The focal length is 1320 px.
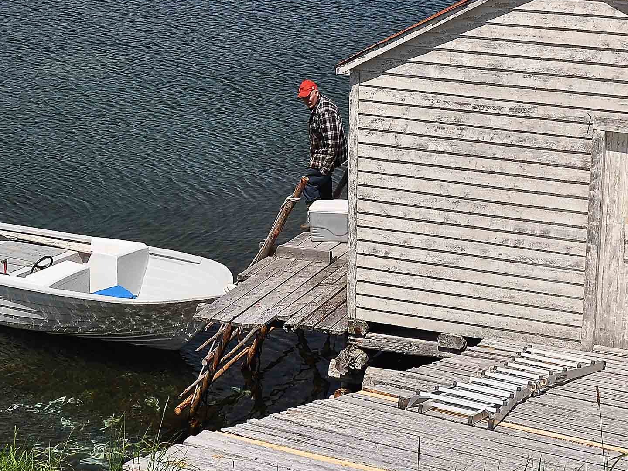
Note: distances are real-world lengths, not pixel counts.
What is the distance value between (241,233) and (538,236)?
8.14 metres

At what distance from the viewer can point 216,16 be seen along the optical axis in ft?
101

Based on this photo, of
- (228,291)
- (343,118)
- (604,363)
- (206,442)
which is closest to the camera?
(206,442)

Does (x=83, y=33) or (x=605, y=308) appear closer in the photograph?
(x=605, y=308)

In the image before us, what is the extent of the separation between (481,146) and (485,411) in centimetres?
322

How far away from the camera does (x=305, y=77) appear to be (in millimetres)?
27187

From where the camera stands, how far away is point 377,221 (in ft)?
47.4

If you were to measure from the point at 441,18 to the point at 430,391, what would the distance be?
3787 millimetres

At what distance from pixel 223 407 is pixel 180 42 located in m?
14.3

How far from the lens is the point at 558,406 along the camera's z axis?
12.2 meters

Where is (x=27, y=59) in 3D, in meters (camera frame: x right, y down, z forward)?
(-6.23, -3.81, 28.35)

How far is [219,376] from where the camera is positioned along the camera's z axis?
17.3 meters

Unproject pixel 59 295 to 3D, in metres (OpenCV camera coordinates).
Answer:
(-3.34, 0.78, 17.24)

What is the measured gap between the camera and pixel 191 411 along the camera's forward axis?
644 inches

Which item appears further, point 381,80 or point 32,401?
point 32,401

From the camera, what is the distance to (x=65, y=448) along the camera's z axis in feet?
50.7

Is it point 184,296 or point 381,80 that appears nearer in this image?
point 381,80

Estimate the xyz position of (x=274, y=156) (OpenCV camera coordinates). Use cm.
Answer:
(-73, -145, 2398)

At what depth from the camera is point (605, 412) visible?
12.1 meters

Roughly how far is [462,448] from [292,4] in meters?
21.8

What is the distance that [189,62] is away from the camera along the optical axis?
28.3 metres

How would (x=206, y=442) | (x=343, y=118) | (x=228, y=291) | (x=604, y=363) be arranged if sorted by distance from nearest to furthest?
1. (x=206, y=442)
2. (x=604, y=363)
3. (x=228, y=291)
4. (x=343, y=118)

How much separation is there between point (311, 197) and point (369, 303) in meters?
3.50
